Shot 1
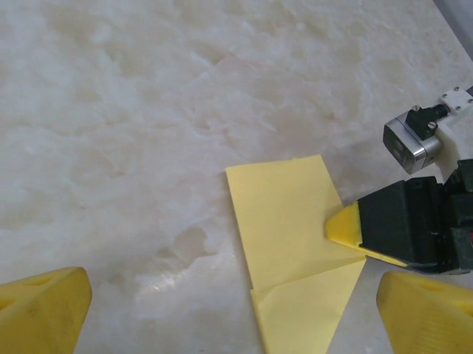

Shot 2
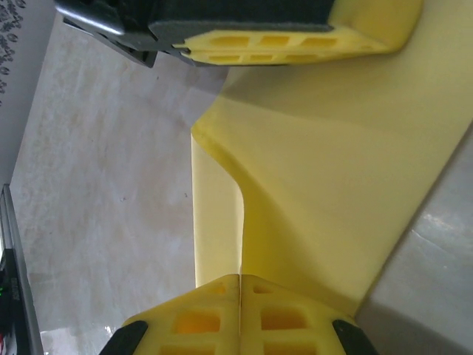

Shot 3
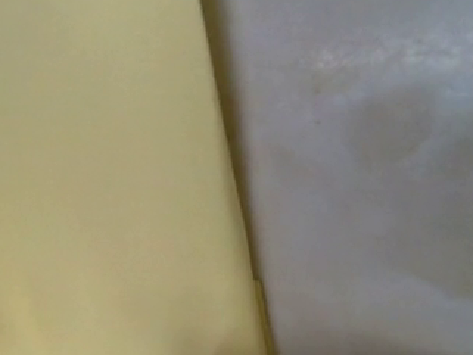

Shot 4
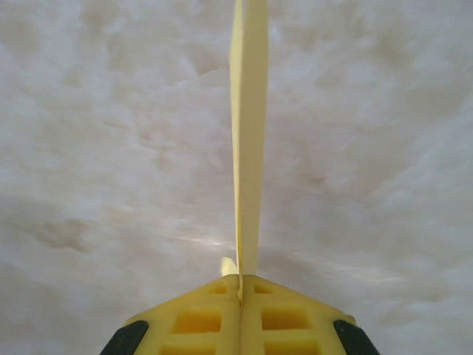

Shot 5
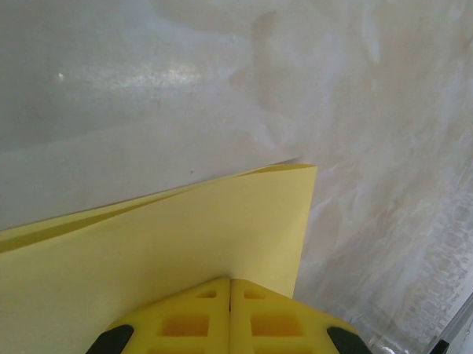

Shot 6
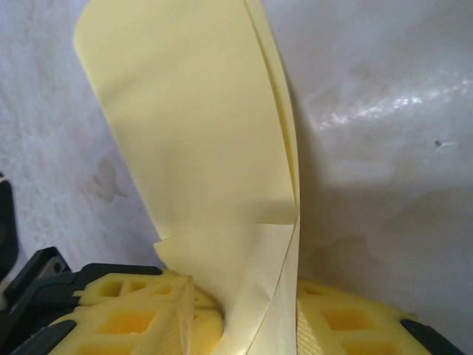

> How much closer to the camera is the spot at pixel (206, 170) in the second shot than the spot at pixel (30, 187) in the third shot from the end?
126mm.
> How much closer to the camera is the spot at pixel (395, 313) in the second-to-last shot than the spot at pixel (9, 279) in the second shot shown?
144mm.
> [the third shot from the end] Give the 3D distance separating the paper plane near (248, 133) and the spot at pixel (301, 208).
About 76mm.
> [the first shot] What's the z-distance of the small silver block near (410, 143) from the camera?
About 232mm.
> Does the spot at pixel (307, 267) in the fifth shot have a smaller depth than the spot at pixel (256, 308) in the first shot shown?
Yes.
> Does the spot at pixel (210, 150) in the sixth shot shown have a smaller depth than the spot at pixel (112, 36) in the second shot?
No.
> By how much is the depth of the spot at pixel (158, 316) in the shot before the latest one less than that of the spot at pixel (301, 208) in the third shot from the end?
164mm.
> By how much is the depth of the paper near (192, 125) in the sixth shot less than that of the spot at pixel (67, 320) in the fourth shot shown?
126mm.
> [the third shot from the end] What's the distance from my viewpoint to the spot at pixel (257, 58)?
About 259mm.
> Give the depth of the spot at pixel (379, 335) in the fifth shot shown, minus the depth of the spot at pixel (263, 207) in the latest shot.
124mm.
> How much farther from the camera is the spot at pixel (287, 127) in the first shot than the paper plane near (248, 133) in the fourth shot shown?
51mm.
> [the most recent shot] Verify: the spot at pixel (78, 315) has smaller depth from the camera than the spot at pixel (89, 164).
Yes.
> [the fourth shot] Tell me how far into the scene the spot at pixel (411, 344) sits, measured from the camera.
About 205mm.
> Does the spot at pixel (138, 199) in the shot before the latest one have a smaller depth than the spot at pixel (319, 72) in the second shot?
Yes.
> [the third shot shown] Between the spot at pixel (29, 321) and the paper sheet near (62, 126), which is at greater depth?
The spot at pixel (29, 321).
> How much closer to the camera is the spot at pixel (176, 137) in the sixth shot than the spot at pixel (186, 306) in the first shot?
86mm.
